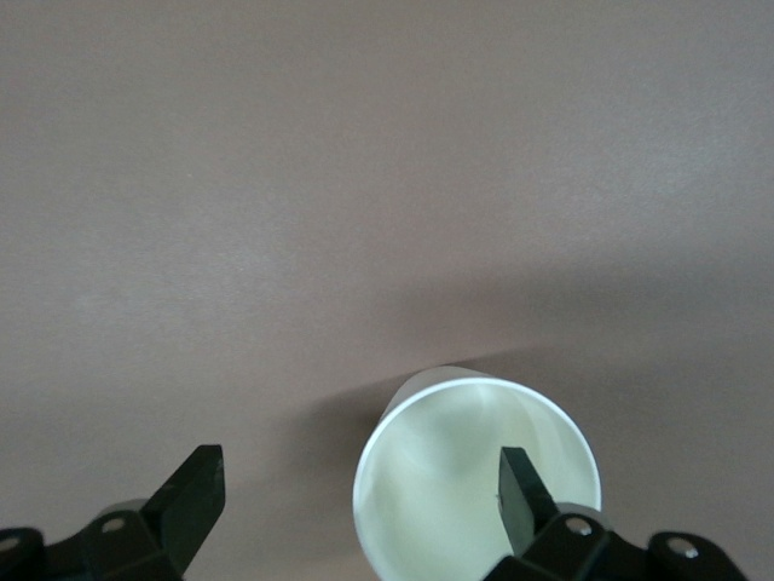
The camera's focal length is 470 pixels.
> In the tool frame, what's the up-or-down component of the offset to the white cup from the tool axis?
3.5cm down.
> How far left or right of the fingertips is the white cup?
2.6cm right.
> How much further along its pointing direction must the tool tip go to reach the level of the white cup?
Approximately 2.5cm.
